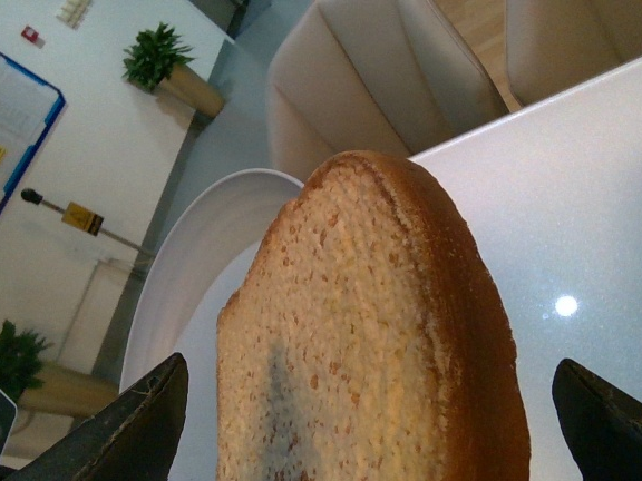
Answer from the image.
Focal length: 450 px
### On which side should I place a label so it stays clear of the plate located at 207,251, left or right?
Right

### Would a small pan to the right move the plate located at 207,251 closer to the edge of the picture?
Yes

